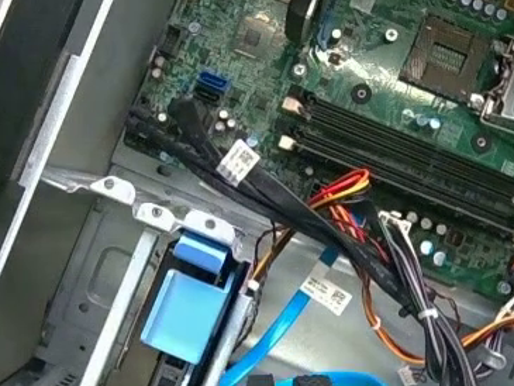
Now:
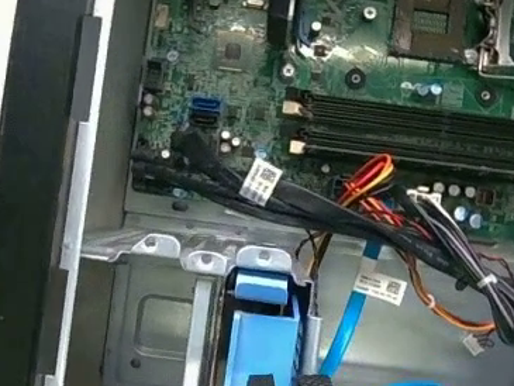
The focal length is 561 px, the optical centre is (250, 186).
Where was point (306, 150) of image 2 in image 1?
[295, 148]
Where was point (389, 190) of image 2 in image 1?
[359, 204]
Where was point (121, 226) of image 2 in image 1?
[104, 175]
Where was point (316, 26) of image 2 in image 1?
[336, 33]
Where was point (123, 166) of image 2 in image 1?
[119, 118]
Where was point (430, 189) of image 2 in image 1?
[402, 216]
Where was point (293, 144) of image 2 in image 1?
[284, 139]
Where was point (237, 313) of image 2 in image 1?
[171, 271]
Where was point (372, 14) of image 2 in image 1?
[393, 37]
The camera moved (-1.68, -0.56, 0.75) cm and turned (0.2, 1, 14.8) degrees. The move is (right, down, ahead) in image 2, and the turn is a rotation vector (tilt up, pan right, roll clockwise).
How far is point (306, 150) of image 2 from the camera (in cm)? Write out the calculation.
In image 1: (295, 148)
Lens distortion: small
Corrected for the turn = (295, 148) rotated by (-0.2, -1, -14.8) degrees = (274, 141)
Shift in x = 274 - 306 = -32 px
Pixels from centre = 274 - 250 = 24 px
Depth = (focal length * move right - pixels from centre * move ahead) / shift = (561 * (-1.68) - 24 * 0.75) / (-32) = (-942.48 - 18) / (-32) = -960.48 / (-32) = 30.0 cm
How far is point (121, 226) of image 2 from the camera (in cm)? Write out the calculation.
In image 1: (104, 175)
Lens distortion: small
Corrected for the turn = (104, 175) rotated by (-0.2, -1, -14.8) degrees = (96, 216)
Shift in x = 96 - 121 = -25 px
Pixels from centre = 96 - 250 = -154 px
Depth = (focal length * move right - pixels from centre * move ahead) / shift = (561 * (-1.68) - (-154) * 0.75) / (-25) = (-942.48 - (-115.5)) / (-25) = -826.98 / (-25) = 33.1 cm
